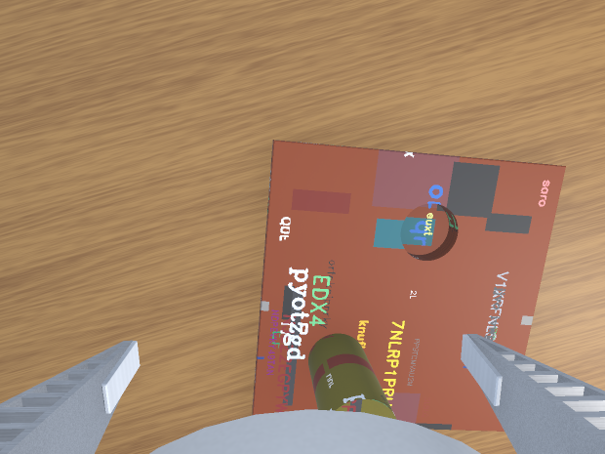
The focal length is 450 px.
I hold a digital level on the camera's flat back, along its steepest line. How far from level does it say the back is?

13 degrees

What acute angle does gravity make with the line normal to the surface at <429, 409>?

0 degrees

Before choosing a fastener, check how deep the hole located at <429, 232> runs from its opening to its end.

0.012 m

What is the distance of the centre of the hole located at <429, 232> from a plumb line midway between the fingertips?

0.082 m

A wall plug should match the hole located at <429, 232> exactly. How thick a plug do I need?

0.032 m

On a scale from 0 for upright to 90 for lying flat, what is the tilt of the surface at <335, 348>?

0 degrees

